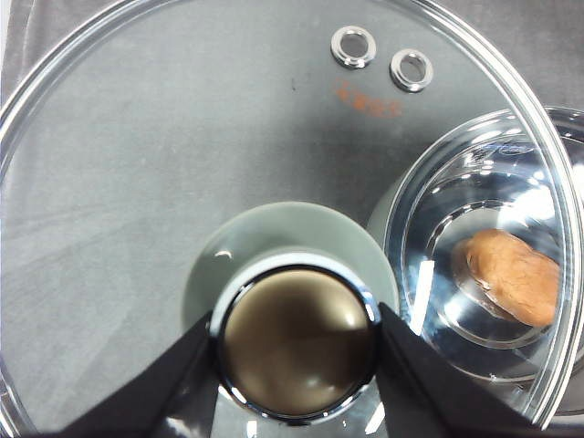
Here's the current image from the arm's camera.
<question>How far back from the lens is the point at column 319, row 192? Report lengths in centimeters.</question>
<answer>45.8 cm</answer>
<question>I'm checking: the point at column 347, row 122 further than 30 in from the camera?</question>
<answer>Nope</answer>
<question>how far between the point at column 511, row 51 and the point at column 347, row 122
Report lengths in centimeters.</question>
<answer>20.9 cm</answer>
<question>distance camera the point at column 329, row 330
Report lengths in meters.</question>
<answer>0.103 m</answer>
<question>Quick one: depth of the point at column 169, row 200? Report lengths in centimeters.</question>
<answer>46.6 cm</answer>
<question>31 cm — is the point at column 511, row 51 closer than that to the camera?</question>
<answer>Nope</answer>
